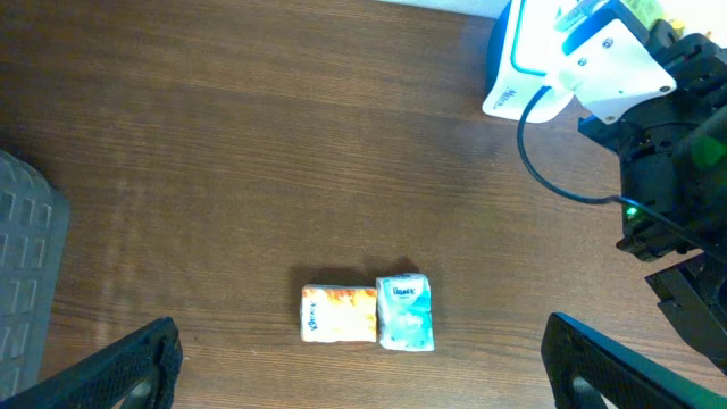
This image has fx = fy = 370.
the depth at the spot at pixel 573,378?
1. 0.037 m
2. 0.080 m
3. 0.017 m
2
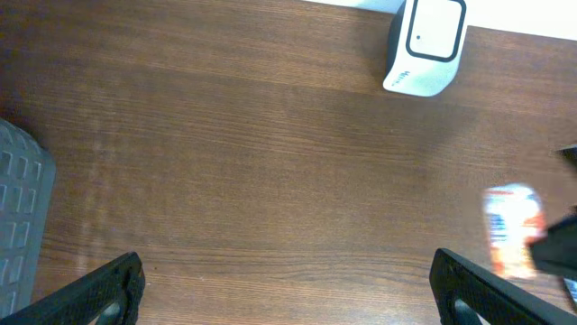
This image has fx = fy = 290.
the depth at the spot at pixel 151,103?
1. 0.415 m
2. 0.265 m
1
